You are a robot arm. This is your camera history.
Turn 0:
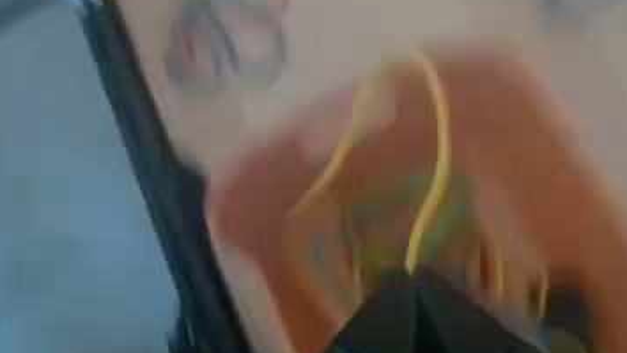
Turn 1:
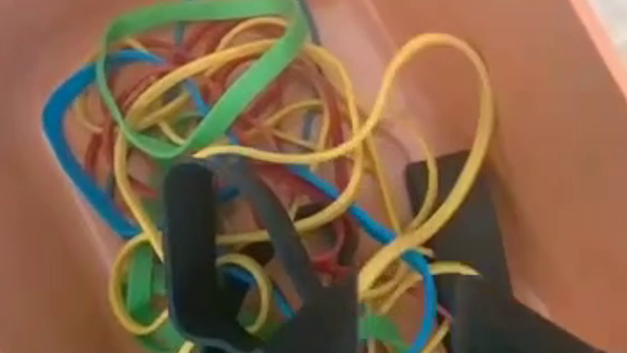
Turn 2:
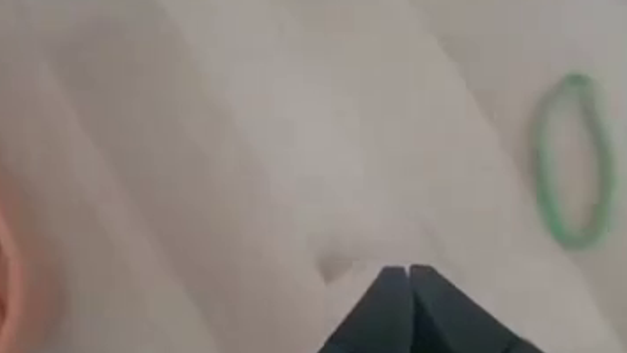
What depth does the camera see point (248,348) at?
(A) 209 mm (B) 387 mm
(A) 209 mm
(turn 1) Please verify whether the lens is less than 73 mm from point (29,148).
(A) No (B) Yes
(A) No
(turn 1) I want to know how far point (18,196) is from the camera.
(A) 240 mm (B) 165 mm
(B) 165 mm
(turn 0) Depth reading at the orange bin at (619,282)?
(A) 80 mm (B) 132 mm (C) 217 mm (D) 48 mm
(C) 217 mm
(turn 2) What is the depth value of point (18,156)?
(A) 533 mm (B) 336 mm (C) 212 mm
(C) 212 mm
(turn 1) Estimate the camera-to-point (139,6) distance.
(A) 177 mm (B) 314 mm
(A) 177 mm
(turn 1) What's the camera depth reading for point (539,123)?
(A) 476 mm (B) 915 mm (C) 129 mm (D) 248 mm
(C) 129 mm
